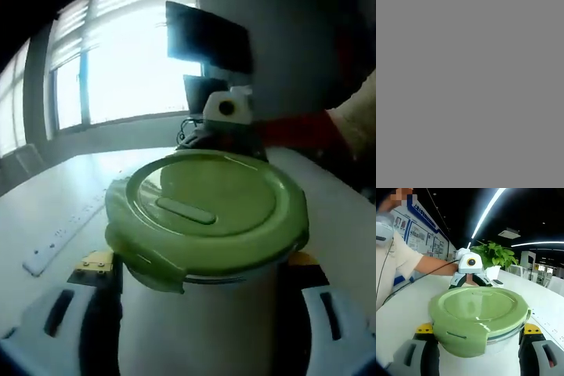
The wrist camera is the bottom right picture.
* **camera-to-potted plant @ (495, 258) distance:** 52 cm
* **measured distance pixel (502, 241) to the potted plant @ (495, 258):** 527 cm
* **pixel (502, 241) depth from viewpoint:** 471 cm
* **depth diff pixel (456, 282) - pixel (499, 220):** -234 cm
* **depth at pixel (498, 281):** 60 cm
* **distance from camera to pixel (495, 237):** 453 cm
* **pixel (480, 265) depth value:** 26 cm
